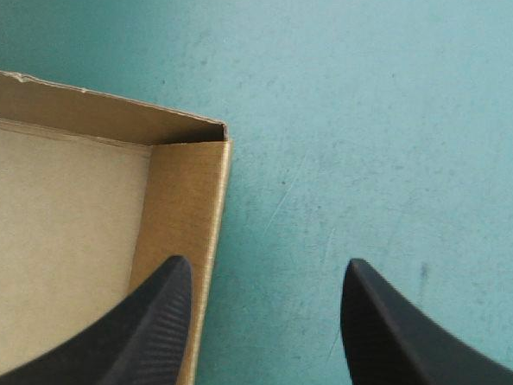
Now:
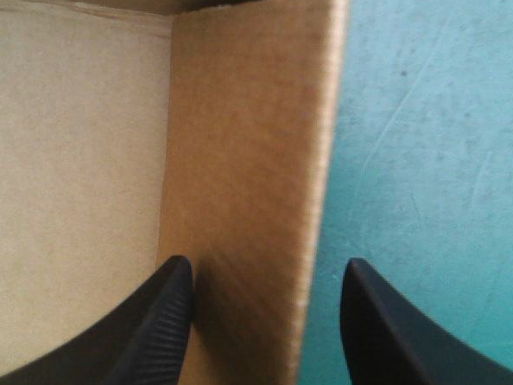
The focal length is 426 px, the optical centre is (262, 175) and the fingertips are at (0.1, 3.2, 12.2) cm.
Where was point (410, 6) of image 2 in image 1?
[286, 147]
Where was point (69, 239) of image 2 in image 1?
[68, 283]
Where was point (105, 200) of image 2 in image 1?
[97, 256]
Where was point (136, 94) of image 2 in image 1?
[126, 189]
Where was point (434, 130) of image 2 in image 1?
[301, 215]
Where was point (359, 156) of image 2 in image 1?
[259, 229]
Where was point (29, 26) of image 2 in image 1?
[66, 148]
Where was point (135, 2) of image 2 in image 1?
[132, 138]
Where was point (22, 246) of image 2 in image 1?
[33, 288]
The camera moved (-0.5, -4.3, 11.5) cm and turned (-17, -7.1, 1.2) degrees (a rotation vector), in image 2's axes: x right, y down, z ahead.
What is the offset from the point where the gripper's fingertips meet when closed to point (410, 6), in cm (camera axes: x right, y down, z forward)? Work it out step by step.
In image 1: (286, 147)
Lens distortion: small
Without the rotation = (286, 147) rotated by (17, 7.1, -1.2) degrees = (341, 11)
Shift in x = 341 - 410 = -69 px
Pixels from centre = 341 - 262 = 79 px
Depth = (focal length * move right - pixels from centre * move ahead) / shift = (426 * (-0.5) - 79 * 11.5) / (-69) = (-213 - 908.5) / (-69) = -1121.5 / (-69) = 16.3 cm
Right of the camera = (x - centre x) * depth / focal length = (410 - 262) * 16.3 / 426 = 5.7 cm
Down from the camera = (y - centre y) * depth / focal length = (6 - 175) * 16.3 / 426 = -6.5 cm
Offset = (right, down, depth) - fingertips = (5.7, -6.5, 16.3) - (0.1, 3.2, 12.2) = (5.6, -9.7, 4.1) cm
Between the fingers? no
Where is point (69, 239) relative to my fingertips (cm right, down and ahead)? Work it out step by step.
In image 1: (68, 283)
Lens distortion: small
Without the rotation = (68, 283) rotated by (17, 7.1, -1.2) degrees = (134, 155)
Shift in y = 155 - 239 = -84 px
Pixels from centre = 155 - 175 = -20 px
Depth = (focal length * move down - pixels from centre * move ahead) / shift = (426 * (-4.3) - (-20) * 11.5) / (-84) = (-1831.8 - (-230)) / (-84) = -1601.8 / (-84) = 19.1 cm
Right of the camera = (x - centre x) * depth / focal length = (69 - 262) * 19.1 / 426 = -8.7 cm
Down from the camera = (y - centre y) * depth / focal length = (239 - 175) * 19.1 / 426 = 2.9 cm
Offset = (right, down, depth) - fingertips = (-8.7, 2.9, 19.1) - (0.1, 3.2, 12.2) = (-8.8, -0.3, 6.9) cm
Between the fingers? no
